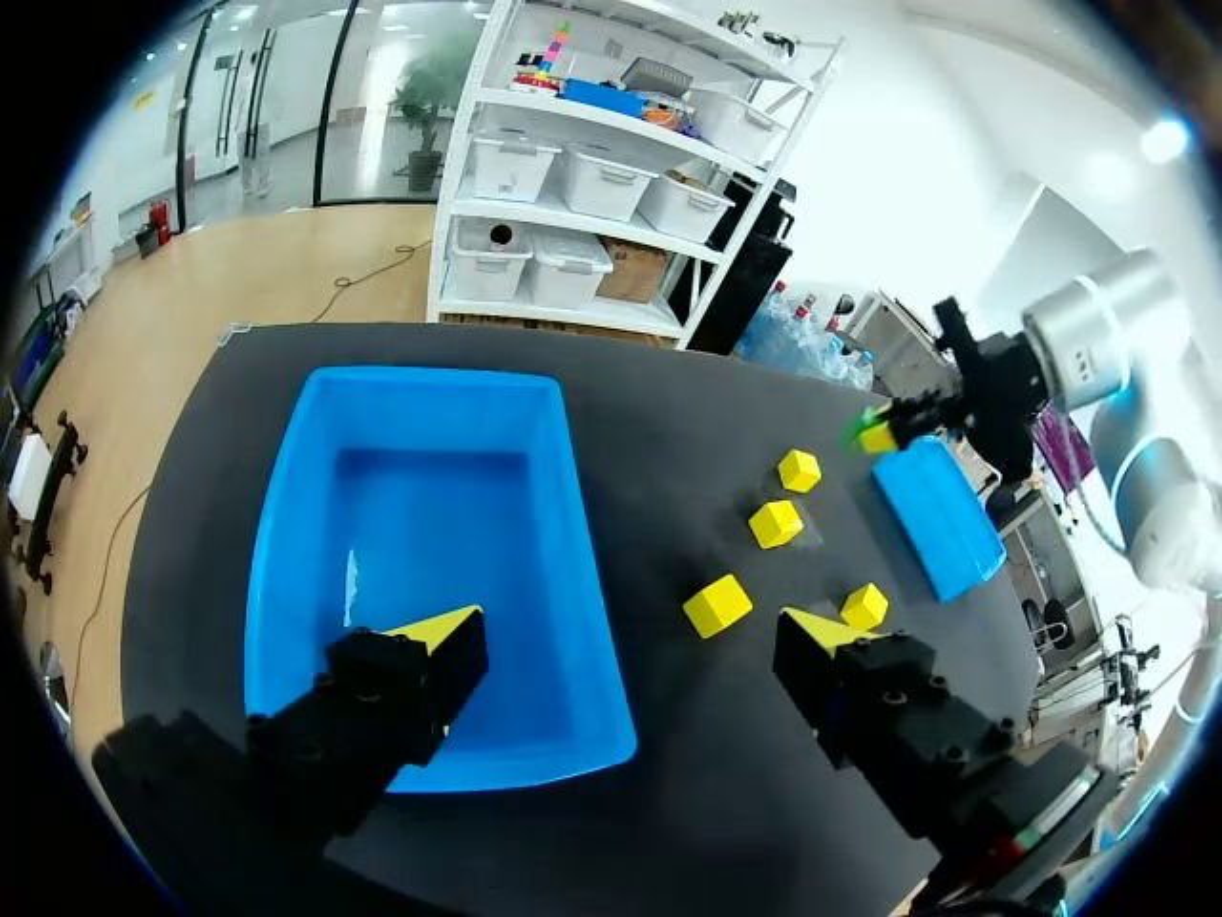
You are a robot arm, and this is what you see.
Input: What would you say the width of the yellow cubes is?
Output: about 1.7 inches
